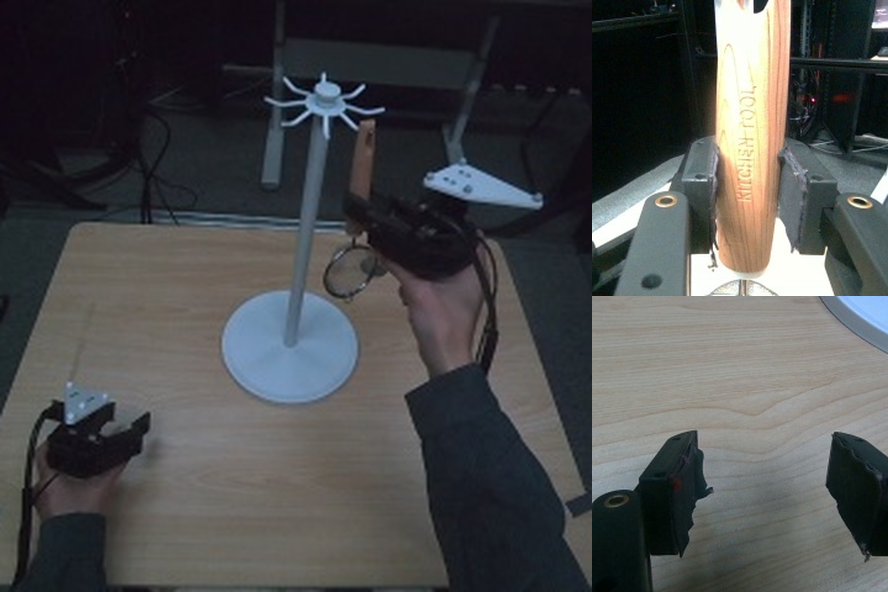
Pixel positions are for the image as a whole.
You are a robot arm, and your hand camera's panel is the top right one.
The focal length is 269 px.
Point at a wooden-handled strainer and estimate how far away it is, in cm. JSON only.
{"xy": [750, 123], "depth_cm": 9.2}
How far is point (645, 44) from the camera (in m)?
1.465
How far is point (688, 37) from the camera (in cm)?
133.2
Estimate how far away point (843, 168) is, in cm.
168.2
